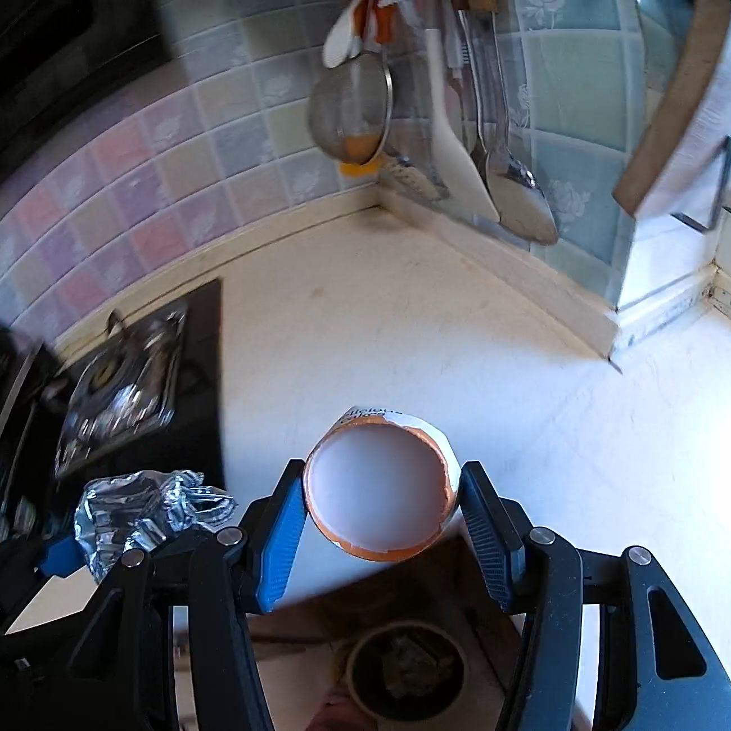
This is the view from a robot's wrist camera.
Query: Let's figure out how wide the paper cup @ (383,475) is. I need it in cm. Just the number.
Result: 4.9
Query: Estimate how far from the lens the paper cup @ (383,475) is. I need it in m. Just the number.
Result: 0.109
